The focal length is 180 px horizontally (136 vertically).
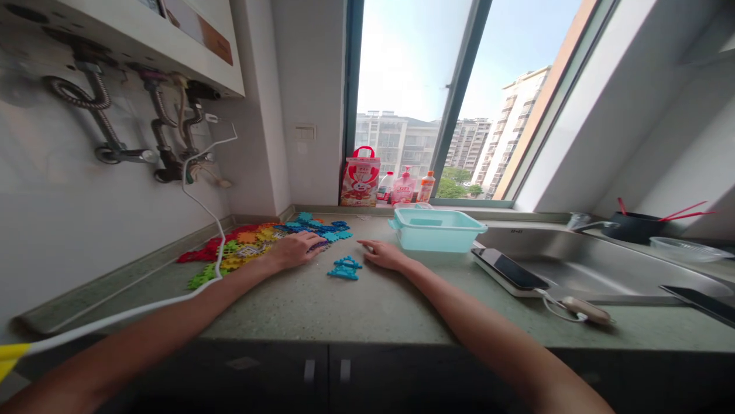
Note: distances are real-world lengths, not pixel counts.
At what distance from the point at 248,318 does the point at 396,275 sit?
31.0cm

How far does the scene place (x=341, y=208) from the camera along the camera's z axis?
85.7cm

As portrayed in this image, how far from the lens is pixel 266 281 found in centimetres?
38.8

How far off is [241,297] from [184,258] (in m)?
0.266

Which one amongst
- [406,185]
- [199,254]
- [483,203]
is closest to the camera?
[199,254]

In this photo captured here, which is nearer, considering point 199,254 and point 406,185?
point 199,254

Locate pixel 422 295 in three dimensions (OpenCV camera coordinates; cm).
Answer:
(11.3, 24.2, 38.6)

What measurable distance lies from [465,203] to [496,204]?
14.9 cm

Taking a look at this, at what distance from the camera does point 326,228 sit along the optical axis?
653 mm

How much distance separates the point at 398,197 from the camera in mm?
887

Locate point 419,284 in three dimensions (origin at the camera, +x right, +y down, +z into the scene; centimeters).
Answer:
(10.5, 20.7, 38.1)

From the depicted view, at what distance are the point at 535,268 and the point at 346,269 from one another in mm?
908

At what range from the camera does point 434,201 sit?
46.47 inches

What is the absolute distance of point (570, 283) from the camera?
74.1 cm

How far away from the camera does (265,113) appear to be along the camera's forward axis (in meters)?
0.520

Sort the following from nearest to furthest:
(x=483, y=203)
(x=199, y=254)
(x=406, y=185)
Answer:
1. (x=199, y=254)
2. (x=406, y=185)
3. (x=483, y=203)

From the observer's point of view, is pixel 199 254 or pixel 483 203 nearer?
pixel 199 254

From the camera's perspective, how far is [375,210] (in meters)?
0.849

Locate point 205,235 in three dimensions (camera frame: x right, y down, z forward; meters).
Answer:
(-0.513, 0.122, 0.535)

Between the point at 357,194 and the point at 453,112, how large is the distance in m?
0.596

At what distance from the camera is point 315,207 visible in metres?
0.844

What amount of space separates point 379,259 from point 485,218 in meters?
0.877
